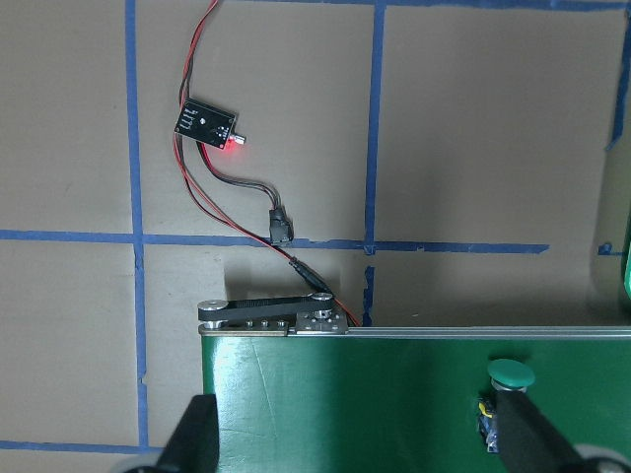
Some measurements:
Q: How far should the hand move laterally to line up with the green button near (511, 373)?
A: Estimate: 162 millimeters to the right.
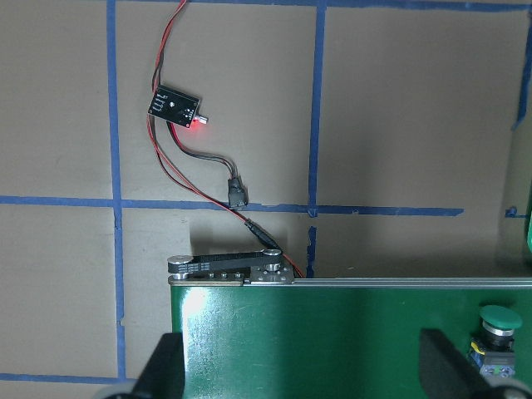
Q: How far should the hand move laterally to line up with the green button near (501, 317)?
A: Estimate: 237 millimeters to the right.
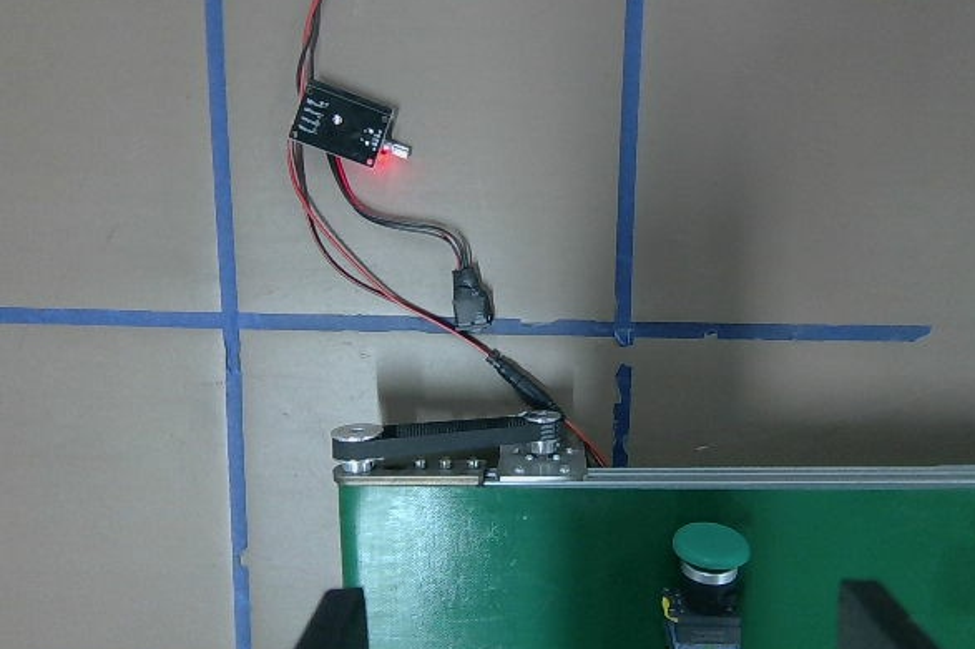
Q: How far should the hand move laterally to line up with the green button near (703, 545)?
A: Estimate: 73 millimeters to the right.
